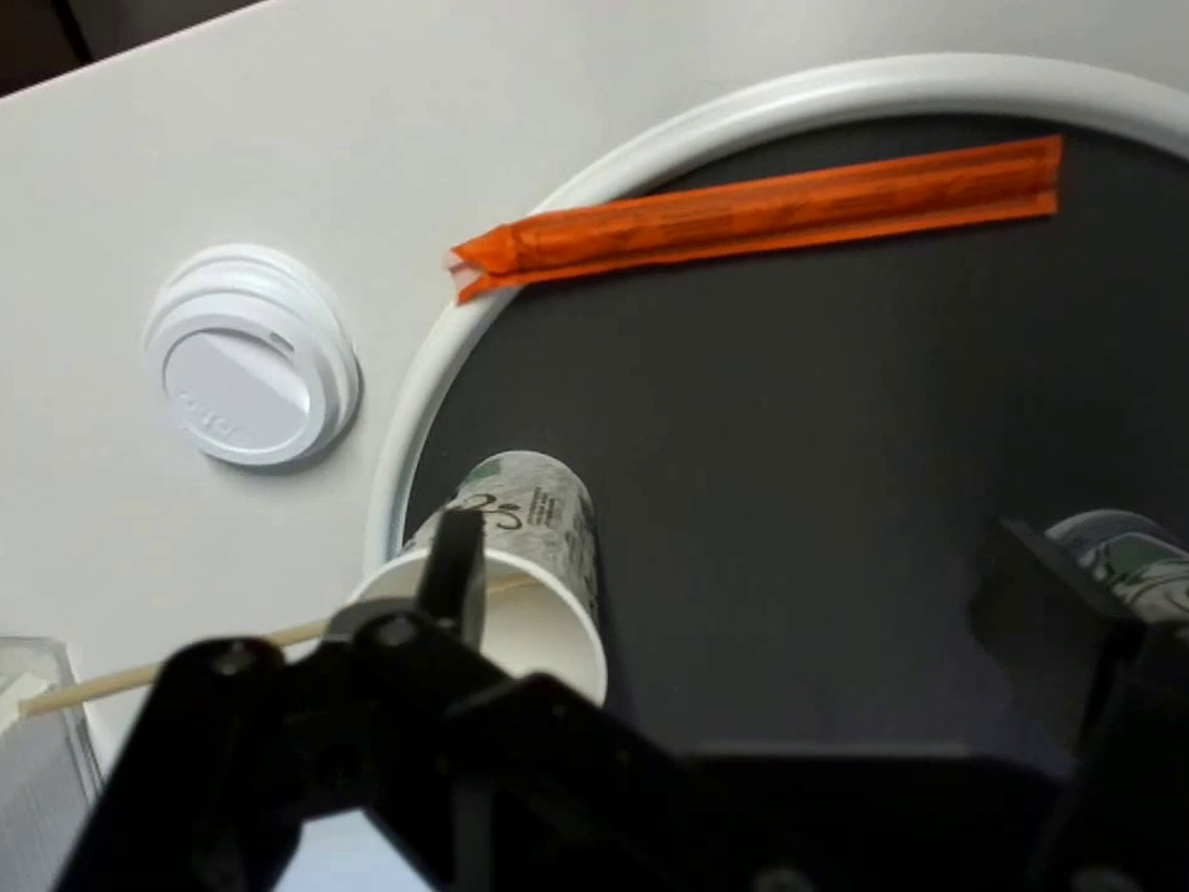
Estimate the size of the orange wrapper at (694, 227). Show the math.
Real size: about 21.6 cm
Opposite edges: (447, 264), (1056, 174)
Apparent size = sqrt((1056 - 447)^2 + (264 - 174)^2) = 616 px
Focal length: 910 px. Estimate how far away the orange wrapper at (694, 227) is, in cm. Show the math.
Distance from the camera = focal length * real size / apparent size = 910 * 21.6 / 616 = 31.9 cm
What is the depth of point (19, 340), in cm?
41.1
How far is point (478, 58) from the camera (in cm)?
34.3
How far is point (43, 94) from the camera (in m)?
0.369
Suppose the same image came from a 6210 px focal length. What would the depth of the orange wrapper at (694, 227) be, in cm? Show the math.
Distance from the camera = focal length * real size / apparent size = 6210 * 21.6 / 616 = 217.8 cm
